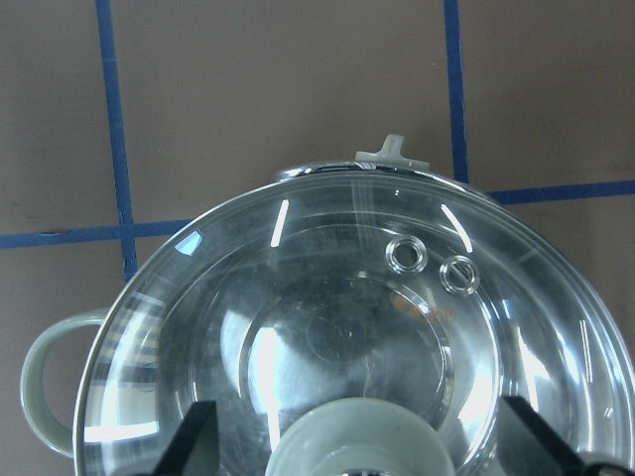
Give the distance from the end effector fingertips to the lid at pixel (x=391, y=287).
12 centimetres
